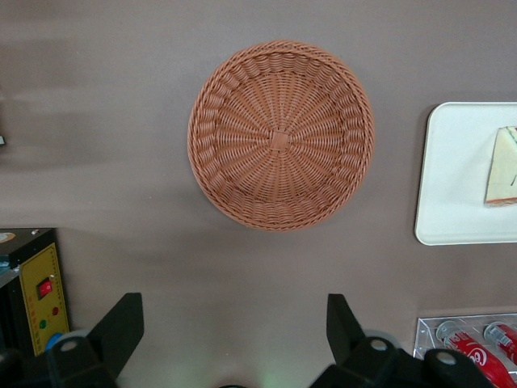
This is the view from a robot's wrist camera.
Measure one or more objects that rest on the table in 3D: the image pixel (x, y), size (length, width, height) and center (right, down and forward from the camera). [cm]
1. round wicker basket: [281, 133]; [28.3, 28.2, 6.0]; [3.6, -8.6, 51.5] cm

